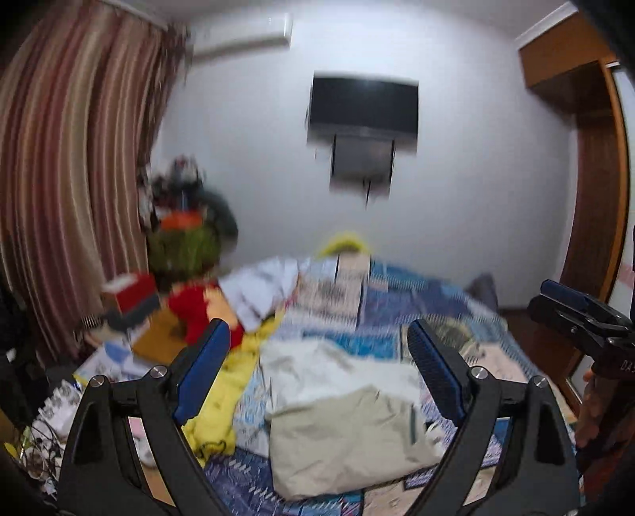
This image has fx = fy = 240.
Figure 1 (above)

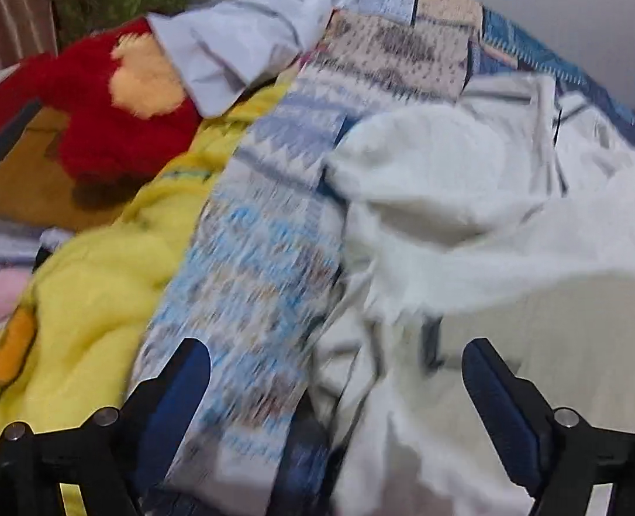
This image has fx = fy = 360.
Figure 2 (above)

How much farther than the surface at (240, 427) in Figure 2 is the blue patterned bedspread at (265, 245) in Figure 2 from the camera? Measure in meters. 0.05 metres
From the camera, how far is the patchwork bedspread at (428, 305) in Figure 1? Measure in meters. 0.78 metres
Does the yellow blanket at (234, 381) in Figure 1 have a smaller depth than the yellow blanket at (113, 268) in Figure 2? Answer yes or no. no
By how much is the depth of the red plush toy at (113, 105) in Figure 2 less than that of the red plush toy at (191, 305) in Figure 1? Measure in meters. 0.29 metres
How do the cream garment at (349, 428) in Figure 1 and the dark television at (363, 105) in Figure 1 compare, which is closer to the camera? the cream garment
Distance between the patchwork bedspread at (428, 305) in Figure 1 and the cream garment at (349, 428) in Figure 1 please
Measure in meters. 0.57 metres
